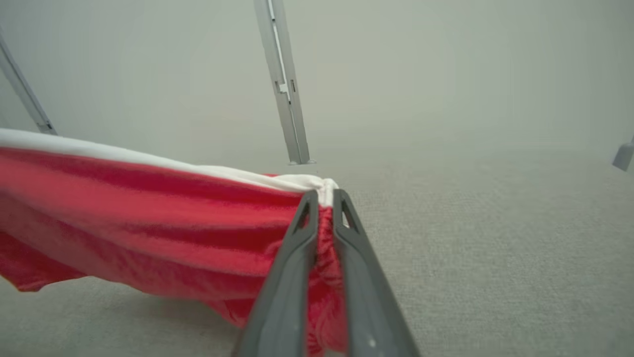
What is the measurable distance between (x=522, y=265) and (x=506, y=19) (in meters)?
0.62

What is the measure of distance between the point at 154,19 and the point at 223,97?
28.8 cm

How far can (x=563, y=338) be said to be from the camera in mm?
166

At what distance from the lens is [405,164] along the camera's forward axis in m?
0.43

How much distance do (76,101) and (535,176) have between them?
1357 mm

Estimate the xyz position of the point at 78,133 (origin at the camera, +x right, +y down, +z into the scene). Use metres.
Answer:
(-0.951, -0.181, 0.935)

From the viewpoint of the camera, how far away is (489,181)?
0.35m

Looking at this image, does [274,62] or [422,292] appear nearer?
[422,292]

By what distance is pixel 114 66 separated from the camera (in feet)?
2.56

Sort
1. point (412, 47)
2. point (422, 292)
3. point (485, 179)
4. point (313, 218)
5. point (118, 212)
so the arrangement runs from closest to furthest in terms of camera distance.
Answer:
point (313, 218) < point (118, 212) < point (422, 292) < point (485, 179) < point (412, 47)

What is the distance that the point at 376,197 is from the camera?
34.9 centimetres

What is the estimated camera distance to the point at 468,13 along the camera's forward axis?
1.854 feet

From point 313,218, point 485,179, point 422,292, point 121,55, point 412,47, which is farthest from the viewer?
point 121,55

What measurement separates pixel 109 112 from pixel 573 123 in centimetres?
147.9

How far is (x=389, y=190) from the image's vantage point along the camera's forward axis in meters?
0.36

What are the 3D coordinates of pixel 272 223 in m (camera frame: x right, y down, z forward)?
(-0.020, 0.020, 0.109)

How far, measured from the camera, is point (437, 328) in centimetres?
19.0

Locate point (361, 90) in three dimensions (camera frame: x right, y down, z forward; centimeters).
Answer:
(12.7, -24.9, 69.2)

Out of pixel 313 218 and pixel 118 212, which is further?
pixel 118 212

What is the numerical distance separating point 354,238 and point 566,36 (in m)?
0.83

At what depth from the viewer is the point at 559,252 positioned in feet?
0.75

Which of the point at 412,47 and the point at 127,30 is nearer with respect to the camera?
the point at 412,47

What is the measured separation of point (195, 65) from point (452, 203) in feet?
2.60
